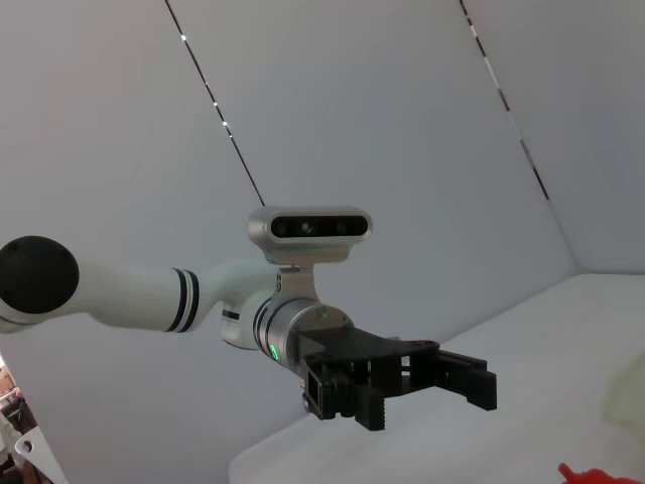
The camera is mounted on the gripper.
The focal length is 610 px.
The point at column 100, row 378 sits 86cm from the camera.
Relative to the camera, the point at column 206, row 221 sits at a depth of 88cm.
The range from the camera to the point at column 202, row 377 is 88cm.
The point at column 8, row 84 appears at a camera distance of 83cm.
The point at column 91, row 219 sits 85cm from the camera.
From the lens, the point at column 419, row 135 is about 93cm away.
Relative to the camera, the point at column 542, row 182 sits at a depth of 95cm.
